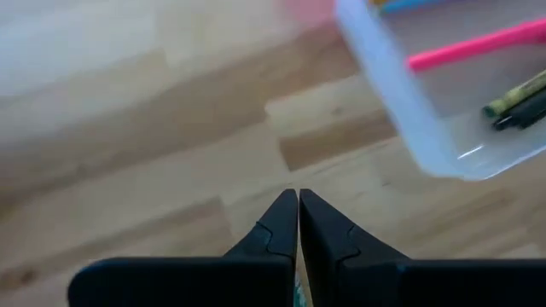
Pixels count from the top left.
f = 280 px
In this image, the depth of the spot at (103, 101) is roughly 7 inches.
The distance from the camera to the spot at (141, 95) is 7 inches.
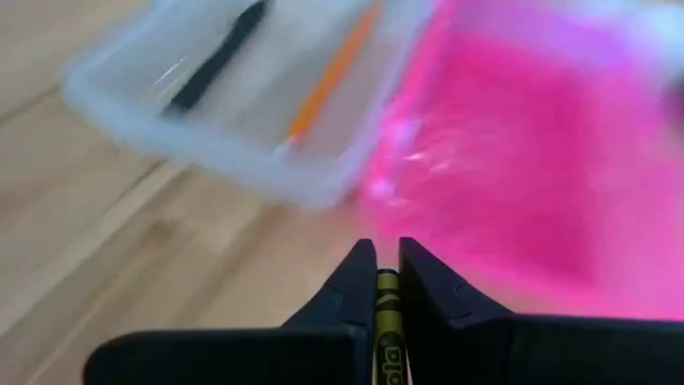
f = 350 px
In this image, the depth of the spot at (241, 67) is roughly 9 inches.
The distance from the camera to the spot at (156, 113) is 7 inches.
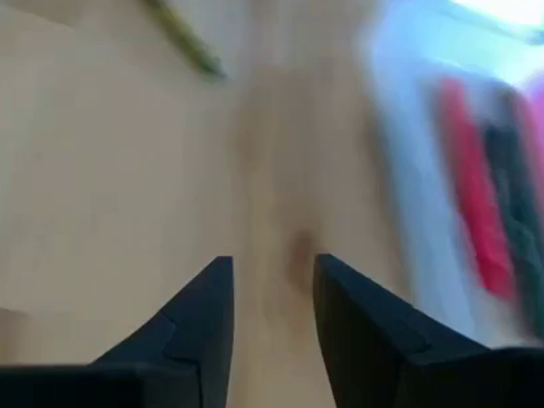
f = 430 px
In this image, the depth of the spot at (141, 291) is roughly 6 inches.
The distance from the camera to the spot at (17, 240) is 5 inches.
